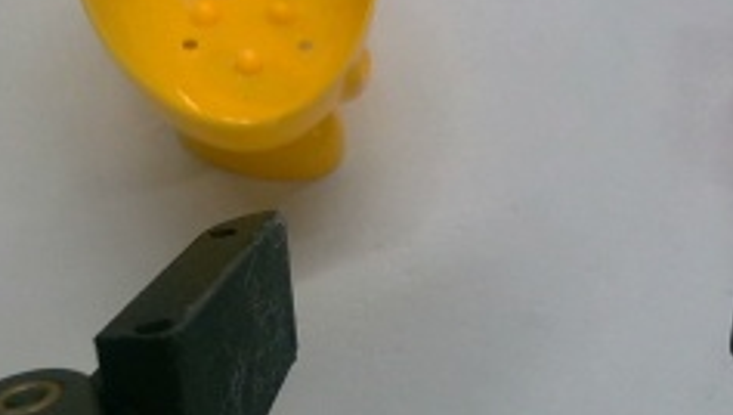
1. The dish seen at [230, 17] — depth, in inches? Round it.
It's 8in away.
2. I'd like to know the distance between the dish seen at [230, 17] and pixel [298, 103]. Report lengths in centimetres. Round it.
4cm
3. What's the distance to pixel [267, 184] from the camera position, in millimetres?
Depth: 209mm.
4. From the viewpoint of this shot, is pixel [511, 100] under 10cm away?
No
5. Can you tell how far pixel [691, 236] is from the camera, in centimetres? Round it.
About 21cm from the camera.
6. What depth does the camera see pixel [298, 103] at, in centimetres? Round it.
It's roughly 17cm from the lens.
